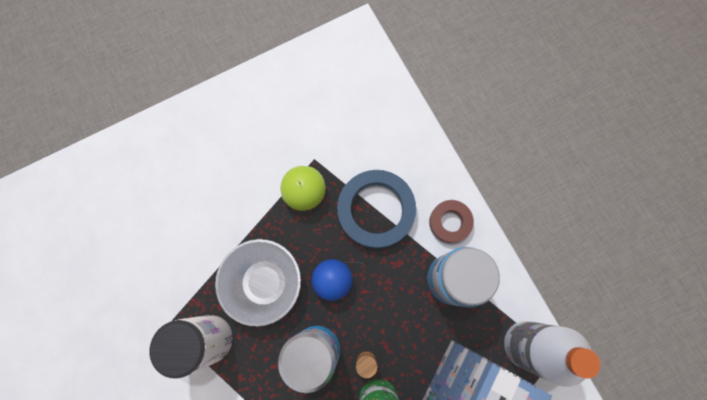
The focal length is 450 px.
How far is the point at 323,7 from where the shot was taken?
1697mm

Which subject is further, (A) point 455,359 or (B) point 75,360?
(B) point 75,360

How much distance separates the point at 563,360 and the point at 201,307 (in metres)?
0.477

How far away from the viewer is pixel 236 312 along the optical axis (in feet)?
2.049

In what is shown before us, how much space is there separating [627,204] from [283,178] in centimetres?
134.8

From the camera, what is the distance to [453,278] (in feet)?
1.759

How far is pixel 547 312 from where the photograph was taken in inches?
25.42

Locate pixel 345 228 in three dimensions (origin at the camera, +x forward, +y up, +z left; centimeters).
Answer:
(65.0, -4.1, 1.1)

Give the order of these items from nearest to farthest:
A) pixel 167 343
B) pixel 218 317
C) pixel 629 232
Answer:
pixel 167 343, pixel 218 317, pixel 629 232

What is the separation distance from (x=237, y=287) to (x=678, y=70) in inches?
68.54

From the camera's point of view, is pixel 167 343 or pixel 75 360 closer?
pixel 167 343

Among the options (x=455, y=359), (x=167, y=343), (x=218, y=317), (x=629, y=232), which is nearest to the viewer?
(x=167, y=343)

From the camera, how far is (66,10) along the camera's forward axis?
1.720 m

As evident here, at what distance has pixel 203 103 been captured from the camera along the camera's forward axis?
0.722 m

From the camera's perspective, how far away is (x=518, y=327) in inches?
24.27

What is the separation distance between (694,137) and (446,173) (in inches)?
53.75

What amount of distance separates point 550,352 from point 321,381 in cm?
25.9

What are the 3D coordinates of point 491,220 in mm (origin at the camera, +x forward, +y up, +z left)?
(674, -30, -205)

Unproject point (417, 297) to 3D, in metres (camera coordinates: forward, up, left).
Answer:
(0.652, -0.140, -0.092)

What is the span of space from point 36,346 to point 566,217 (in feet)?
4.803

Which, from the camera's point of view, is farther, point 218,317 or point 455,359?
point 218,317

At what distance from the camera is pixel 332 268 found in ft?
2.002

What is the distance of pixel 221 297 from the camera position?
2.032 feet
